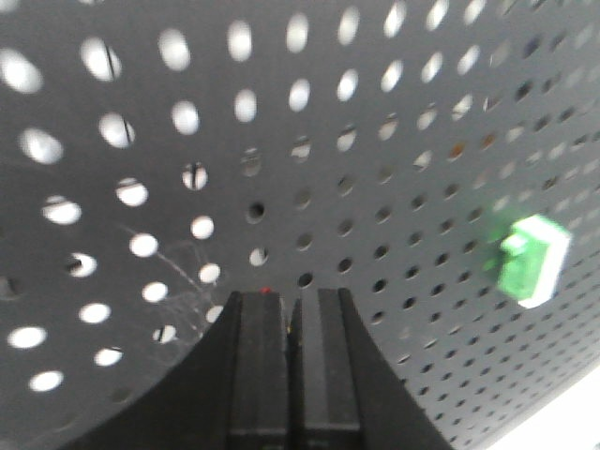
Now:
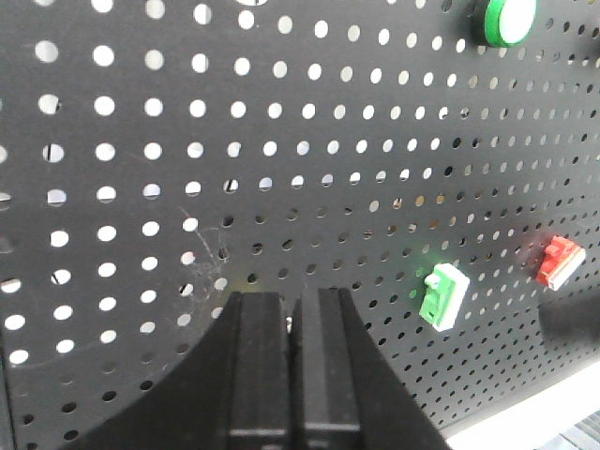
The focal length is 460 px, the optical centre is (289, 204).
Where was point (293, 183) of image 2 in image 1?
[295, 154]
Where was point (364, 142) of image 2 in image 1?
[393, 73]
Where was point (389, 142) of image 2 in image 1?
[430, 65]
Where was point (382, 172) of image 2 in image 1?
[427, 113]
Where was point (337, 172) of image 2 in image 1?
[359, 124]
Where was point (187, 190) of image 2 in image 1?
[132, 198]
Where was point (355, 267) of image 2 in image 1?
[407, 249]
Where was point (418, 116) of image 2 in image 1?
[469, 19]
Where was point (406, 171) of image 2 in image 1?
[460, 104]
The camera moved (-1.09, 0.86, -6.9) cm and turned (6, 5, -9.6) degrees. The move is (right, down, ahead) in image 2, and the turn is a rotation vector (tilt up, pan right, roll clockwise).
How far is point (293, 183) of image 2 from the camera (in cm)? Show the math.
Match in image 1: (295, 154)
Lens distortion: small
Without the rotation = (295, 154) rotated by (-6, -5, 9.6) degrees = (259, 200)
Shift in x = 259 − 293 = -34 px
Pixels from centre = 259 − 289 = -30 px
Depth = (focal length × move right − pixels from centre × move ahead) / shift = (460 × (-1.09) − (-30) × (-6.9)) / (-34) = (-501.4 − 207) / (-34) = -708.4 / (-34) = 20.8 cm
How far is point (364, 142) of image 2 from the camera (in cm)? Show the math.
Match in image 1: (393, 73)
Lens distortion: small
Without the rotation = (393, 73) rotated by (-6, -5, 9.6) degrees = (365, 140)
Shift in y = 140 − 142 = -2 px, too small to triangulate
Estimated depth ≈ 21.9 cm
